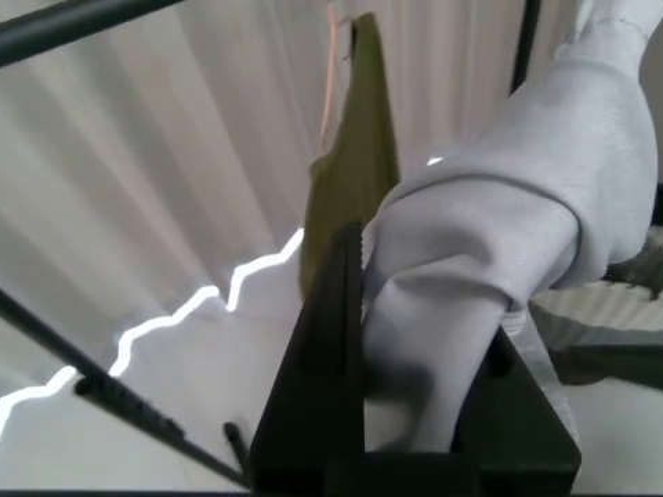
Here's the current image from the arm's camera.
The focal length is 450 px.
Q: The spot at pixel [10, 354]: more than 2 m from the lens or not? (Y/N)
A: N
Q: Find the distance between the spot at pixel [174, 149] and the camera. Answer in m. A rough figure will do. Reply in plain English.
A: It's roughly 1.2 m from the lens.
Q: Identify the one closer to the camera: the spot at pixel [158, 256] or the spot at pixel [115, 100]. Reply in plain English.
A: I'd say the spot at pixel [115, 100].
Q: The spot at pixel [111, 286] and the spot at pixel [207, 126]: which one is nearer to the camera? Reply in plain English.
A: I'd say the spot at pixel [207, 126].
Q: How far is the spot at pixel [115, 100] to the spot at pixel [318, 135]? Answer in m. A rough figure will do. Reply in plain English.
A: Approximately 0.6 m.
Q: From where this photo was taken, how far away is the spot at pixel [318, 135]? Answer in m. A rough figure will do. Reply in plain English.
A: The spot at pixel [318, 135] sits about 1.4 m away.
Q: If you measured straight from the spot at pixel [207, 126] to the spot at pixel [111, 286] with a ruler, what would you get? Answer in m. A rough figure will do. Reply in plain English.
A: It comes to 0.6 m.
